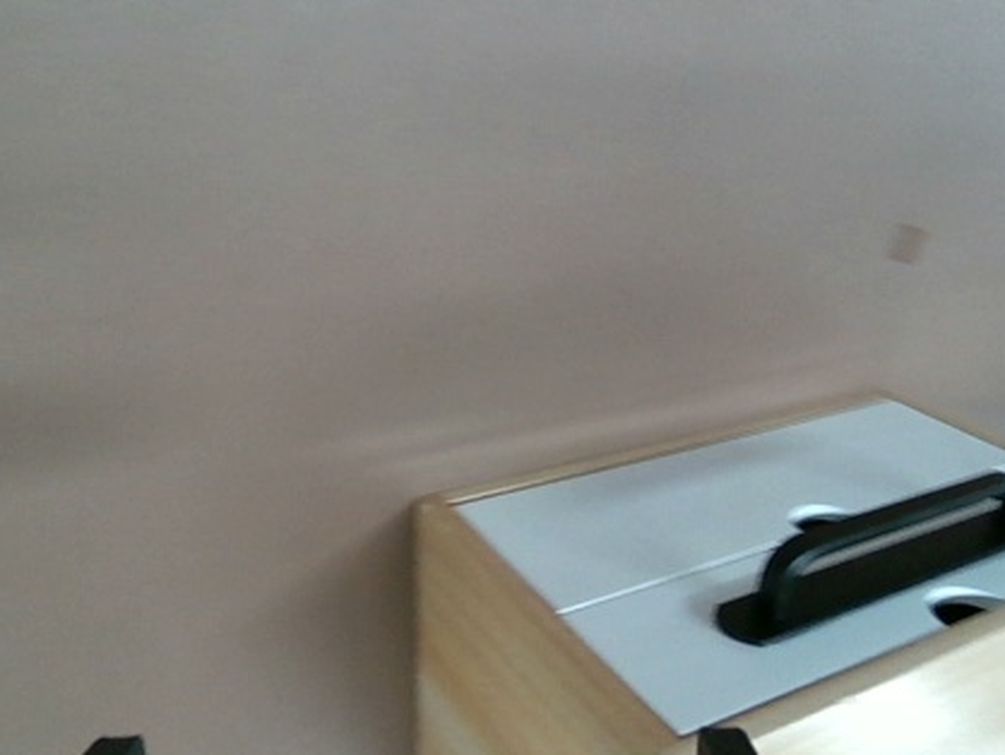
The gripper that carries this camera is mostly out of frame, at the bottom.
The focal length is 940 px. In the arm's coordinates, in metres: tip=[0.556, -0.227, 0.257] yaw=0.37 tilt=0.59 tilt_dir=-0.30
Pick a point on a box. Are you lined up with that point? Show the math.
Box: pixel (967, 746)
Where the gripper would land: (154, 311)
Offset right in the image: about 0.273 m
Offset up in the image: about -0.186 m
Image right, in the arm's axes = (cos(yaw), sin(yaw)) = (cos(0.37), sin(0.37)) = (0.932, 0.362)
Image up, in the arm's axes = (-sin(yaw), cos(yaw)) = (-0.362, 0.932)
Move = offset right * image right + offset up * image up = 0.273 * (0.932, 0.362) + (-0.186) * (-0.362, 0.932) = (0.322, -0.075) m
New position = tip + move = (0.556, -0.227) + (0.322, -0.075) = (0.878, -0.302) m
Distance to move = sqrt(0.322^2 + (-0.075)^2) = 0.331 m
Lined up (within 0.02 m)? 0.331 >= 0.02, so no
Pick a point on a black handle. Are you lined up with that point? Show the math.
Black handle: pixel (833, 568)
Where the gripper would land: (154, 311)
Offset right in the image: about 0.227 m
Offset up in the image: about -0.106 m
Image right, in the arm's axes = (cos(yaw), sin(yaw)) = (cos(0.37), sin(0.37)) = (0.932, 0.362)
Image up, in the arm's axes = (-sin(yaw), cos(yaw)) = (-0.362, 0.932)
Move = offset right * image right + offset up * image up = 0.227 * (0.932, 0.362) + (-0.106) * (-0.362, 0.932) = (0.250, -0.017) m
New position = tip + move = (0.556, -0.227) + (0.250, -0.017) = (0.806, -0.244) m
Distance to move = sqrt(0.250^2 + (-0.017)^2) = 0.251 m
Lined up (within 0.02 m)? 0.251 >= 0.02, so no
